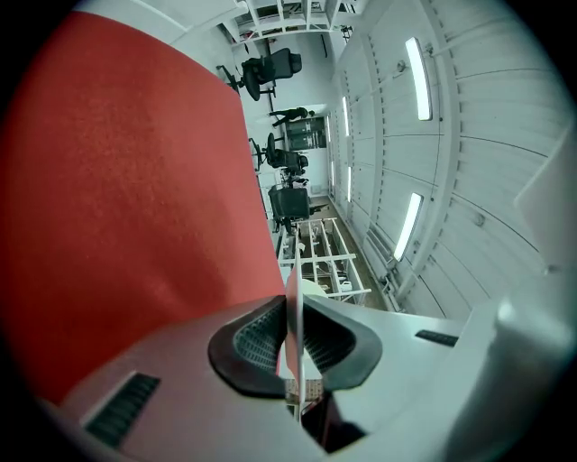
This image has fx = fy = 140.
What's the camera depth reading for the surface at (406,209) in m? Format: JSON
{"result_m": 1.97}

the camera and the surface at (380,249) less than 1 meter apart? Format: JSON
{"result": false}

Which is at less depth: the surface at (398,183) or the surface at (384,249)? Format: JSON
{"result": "surface at (398,183)"}

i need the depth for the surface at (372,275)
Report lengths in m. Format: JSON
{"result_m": 2.72}

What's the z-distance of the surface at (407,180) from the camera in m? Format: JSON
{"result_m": 1.81}

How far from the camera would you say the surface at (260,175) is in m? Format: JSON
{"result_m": 2.31}

